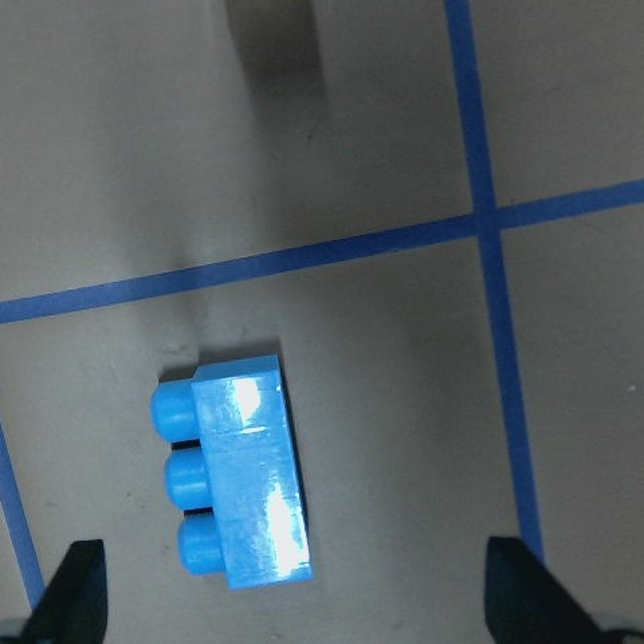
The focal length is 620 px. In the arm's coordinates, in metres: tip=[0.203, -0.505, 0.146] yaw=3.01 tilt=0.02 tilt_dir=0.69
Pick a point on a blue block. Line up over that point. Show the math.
Blue block: pixel (240, 483)
Spot straight below the gripper: (285, 434)
Offset right in the picture ≈ -0.019 m
Offset up in the picture ≈ -0.021 m
Picture right, in the arm's axes = (cos(yaw), sin(yaw)) = (cos(3.01), sin(3.01)) = (-0.991, 0.131)
Picture up, in the arm's axes = (-sin(yaw), cos(yaw)) = (-0.131, -0.991)
Move = offset right · picture right + offset up · picture up = -0.019 · (-0.991, 0.131) + (-0.021) · (-0.131, -0.991) = (0.022, 0.018) m
Goal = tip + move = (0.203, -0.505) + (0.022, 0.018) = (0.225, -0.487) m
Distance to move = √(0.022² + 0.018²) = 0.028 m
Lined up before the move (within 0.02 m)? 0.028 ≥ 0.02, so no
